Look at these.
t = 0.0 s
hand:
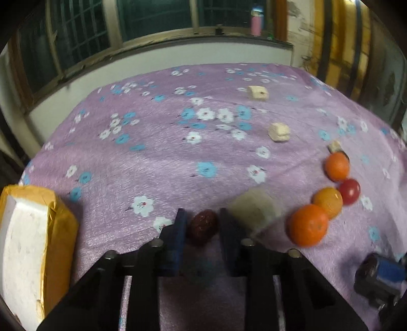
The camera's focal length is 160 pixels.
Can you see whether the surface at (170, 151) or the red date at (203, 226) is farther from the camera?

the surface at (170, 151)

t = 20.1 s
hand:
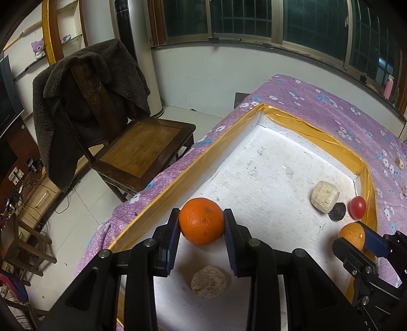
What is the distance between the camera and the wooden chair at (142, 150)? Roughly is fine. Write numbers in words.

six hundred forty-eight millimetres

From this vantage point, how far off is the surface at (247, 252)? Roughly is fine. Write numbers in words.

seventy-three millimetres

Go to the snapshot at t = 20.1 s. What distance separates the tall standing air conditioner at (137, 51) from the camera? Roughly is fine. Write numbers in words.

one thousand fifty-eight millimetres

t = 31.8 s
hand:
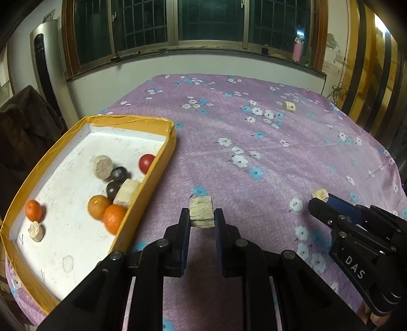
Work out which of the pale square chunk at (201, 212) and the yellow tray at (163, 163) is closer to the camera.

the pale square chunk

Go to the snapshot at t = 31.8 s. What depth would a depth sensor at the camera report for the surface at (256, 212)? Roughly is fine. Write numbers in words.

one hundred sixty-eight millimetres

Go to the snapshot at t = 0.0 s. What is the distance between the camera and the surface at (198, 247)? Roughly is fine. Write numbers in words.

one hundred seven millimetres

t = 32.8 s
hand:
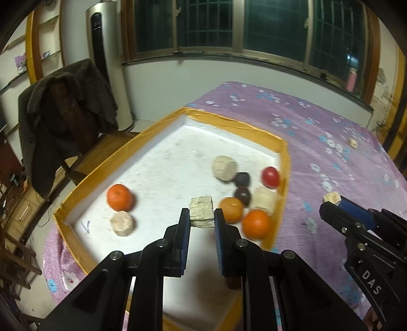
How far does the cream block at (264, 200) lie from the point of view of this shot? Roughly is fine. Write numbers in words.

one hundred seventy-one millimetres

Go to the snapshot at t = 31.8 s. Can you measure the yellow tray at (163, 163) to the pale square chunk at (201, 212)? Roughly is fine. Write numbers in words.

one hundred three millimetres

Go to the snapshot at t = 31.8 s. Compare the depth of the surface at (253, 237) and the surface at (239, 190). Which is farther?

the surface at (239, 190)

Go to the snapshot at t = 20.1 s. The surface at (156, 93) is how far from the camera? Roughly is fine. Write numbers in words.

one thousand five hundred seventy-one millimetres

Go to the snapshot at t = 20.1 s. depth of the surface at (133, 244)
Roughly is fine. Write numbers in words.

one hundred ten millimetres

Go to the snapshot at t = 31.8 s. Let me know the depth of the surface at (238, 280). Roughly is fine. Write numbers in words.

one hundred seventeen millimetres

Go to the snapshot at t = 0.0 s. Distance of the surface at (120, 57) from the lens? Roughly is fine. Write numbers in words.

seven hundred seventy-three millimetres

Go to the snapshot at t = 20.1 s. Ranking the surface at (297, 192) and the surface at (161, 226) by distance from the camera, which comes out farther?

the surface at (297, 192)

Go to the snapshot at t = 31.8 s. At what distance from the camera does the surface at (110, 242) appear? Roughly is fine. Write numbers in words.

one hundred thirty-eight millimetres

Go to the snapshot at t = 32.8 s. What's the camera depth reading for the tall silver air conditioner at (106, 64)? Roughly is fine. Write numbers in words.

one thousand fifty-six millimetres

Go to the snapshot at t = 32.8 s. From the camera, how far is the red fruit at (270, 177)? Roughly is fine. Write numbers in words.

two hundred five millimetres

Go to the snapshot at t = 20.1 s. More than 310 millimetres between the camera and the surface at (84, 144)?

yep

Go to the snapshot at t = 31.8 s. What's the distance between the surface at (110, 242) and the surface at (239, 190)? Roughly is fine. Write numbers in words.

one hundred sixty-four millimetres

